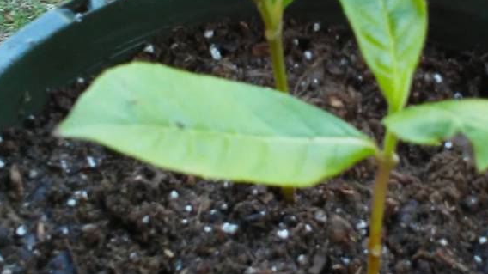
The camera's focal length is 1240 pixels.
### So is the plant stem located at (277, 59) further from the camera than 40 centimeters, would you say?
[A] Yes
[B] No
A

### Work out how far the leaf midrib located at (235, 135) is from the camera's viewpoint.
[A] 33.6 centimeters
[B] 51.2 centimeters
B

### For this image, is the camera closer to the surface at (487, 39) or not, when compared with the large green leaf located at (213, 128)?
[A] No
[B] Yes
A

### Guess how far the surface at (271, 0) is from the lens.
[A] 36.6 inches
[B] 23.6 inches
B

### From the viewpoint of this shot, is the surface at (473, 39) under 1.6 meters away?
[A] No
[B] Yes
B

